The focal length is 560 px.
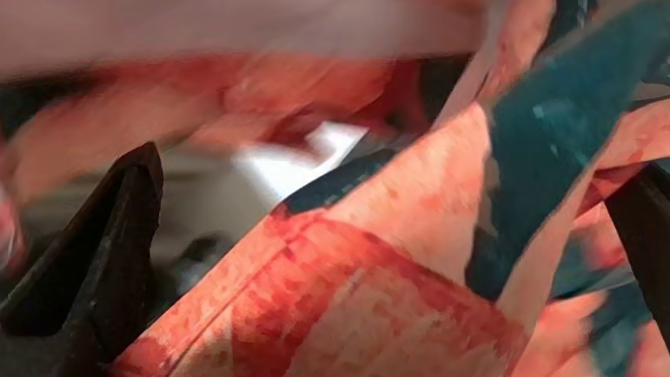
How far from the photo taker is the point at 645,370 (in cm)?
35.3

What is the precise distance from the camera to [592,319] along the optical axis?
38.1 cm

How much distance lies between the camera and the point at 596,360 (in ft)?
1.228

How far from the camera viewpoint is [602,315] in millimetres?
377
